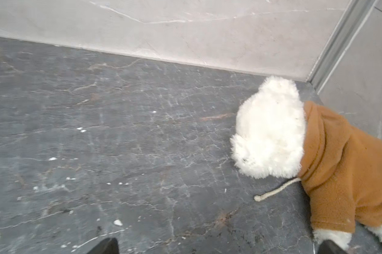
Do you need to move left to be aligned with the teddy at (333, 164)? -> No
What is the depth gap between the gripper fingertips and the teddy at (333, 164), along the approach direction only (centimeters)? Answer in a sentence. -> Along the tool axis, the teddy at (333, 164) sits beyond the tool tip by 14cm.
